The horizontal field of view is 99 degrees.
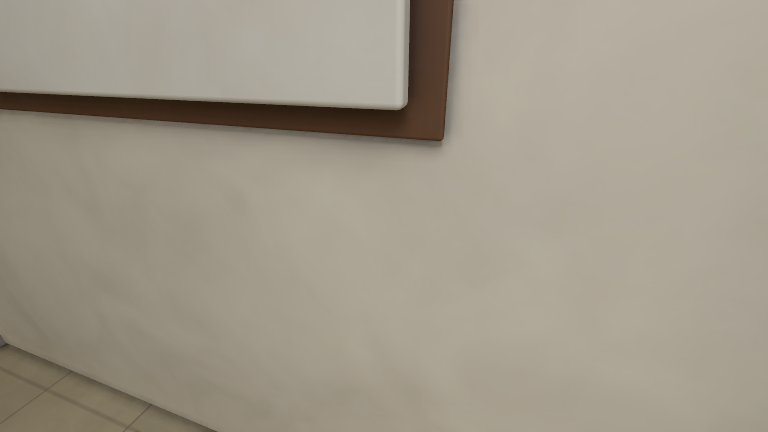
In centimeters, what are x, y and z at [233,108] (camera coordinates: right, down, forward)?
(-27.0, -19.3, 59.3)

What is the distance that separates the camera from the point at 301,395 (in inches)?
38.08

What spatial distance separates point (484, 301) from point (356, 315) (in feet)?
0.947

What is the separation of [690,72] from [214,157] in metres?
0.770

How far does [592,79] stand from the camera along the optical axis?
1.374 ft

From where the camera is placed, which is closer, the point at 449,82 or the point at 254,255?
the point at 449,82

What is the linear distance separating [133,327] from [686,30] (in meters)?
1.545

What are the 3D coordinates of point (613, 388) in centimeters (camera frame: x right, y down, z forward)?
(41.9, 31.5, 60.4)

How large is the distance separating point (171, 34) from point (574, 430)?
103.3 cm

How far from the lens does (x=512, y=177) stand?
0.503m

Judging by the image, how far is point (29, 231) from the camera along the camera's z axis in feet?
3.576

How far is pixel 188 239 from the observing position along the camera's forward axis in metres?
0.830

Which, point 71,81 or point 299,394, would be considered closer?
point 71,81

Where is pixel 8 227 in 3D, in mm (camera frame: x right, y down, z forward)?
(-1281, 39, 1128)

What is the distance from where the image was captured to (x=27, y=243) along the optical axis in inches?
44.56

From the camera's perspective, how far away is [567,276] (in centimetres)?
54.1

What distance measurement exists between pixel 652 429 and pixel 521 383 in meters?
0.234

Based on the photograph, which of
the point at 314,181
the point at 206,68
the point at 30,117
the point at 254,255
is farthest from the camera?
the point at 30,117

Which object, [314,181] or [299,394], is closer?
[314,181]

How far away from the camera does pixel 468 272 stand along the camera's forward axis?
60.1 centimetres

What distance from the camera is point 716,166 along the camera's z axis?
0.415 metres

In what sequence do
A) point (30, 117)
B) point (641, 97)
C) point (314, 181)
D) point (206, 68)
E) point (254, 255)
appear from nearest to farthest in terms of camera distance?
point (641, 97)
point (206, 68)
point (314, 181)
point (254, 255)
point (30, 117)

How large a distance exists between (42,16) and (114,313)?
3.098ft
